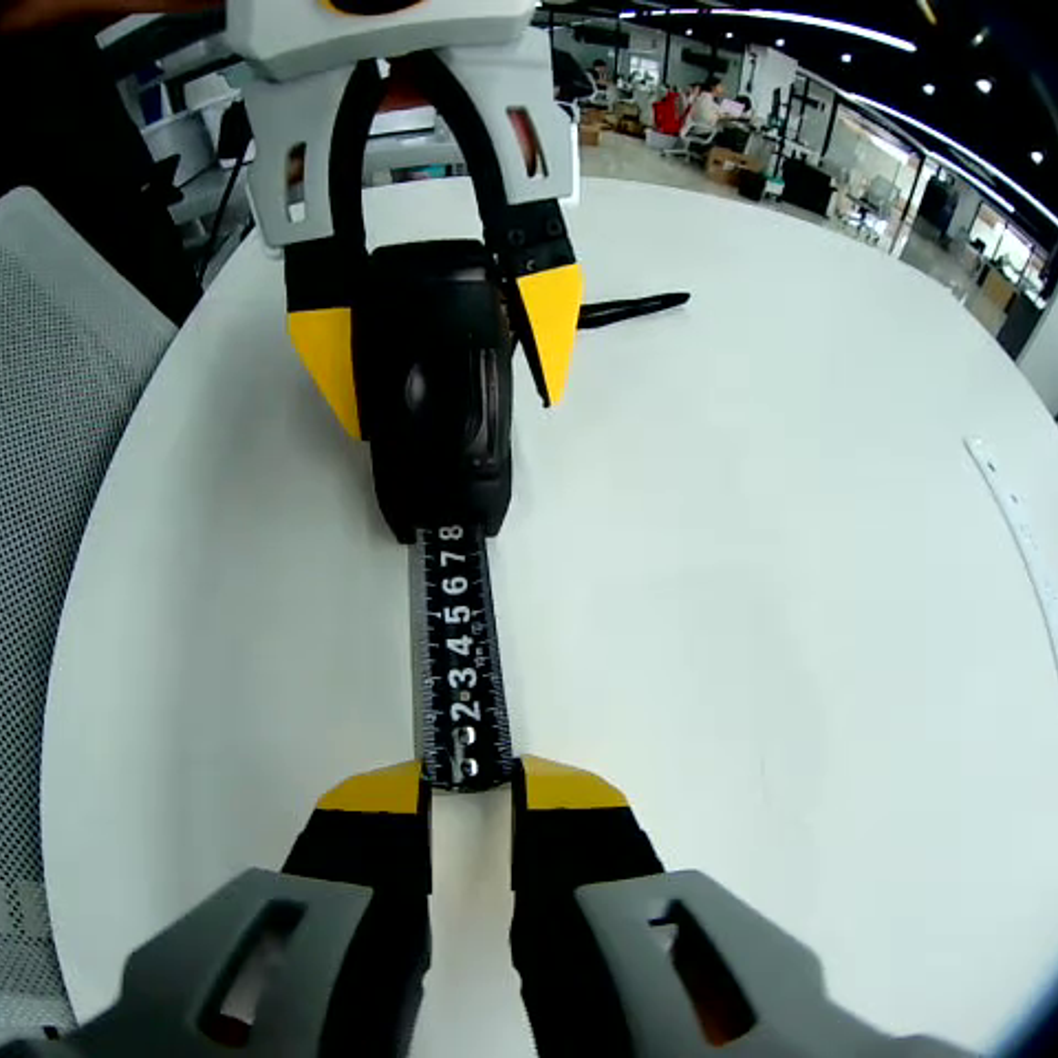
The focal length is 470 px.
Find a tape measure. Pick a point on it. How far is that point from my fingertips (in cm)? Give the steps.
Where the fingertips would meet: at (488, 758), depth: about 12.5 cm
Tape measure: at (463, 728), depth: about 11.9 cm
Ahead = object depth - fingertip depth = 11.9 - 12.5 = -0.6 cm
Right of the fingertips: about -0.7 cm
Down from the fingertips: about -1.3 cm
Total distance = sqrt(ahead^2 + right^2 + down^2) = sqrt((-0.6)^2 + (-0.7)^2 + (-1.3)^2) = 1.6 cm
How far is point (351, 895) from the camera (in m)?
0.053
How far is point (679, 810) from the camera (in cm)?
11.3
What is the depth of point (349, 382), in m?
0.135
